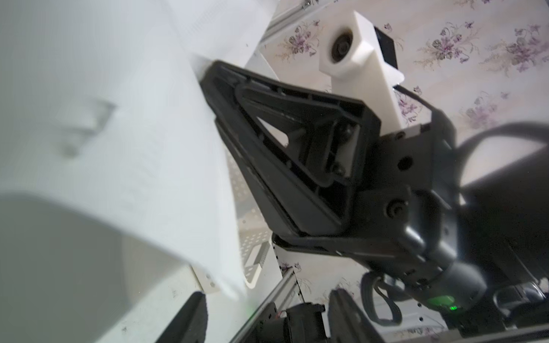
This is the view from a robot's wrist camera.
What's the depth to pixel 374,127? Answer in cm. Answer in JSON.
=> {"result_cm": 12.4}
How far back from the lens is pixel 376,20? Answer in cm. Answer in JSON.
=> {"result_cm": 79.2}
pixel 294,103 vs pixel 411,221, which is further away
Answer in JSON.
=> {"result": "pixel 294,103"}
Which of the two, pixel 262,128 or pixel 275,300, is further from the camera? Answer in JSON.
=> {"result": "pixel 275,300"}
the depth at pixel 260,154? Answer in cm. Answer in JSON.
=> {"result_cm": 9.5}
what is distance between pixel 275,300 and pixel 376,20
Answer in cm. Answer in JSON.
=> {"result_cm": 84.2}
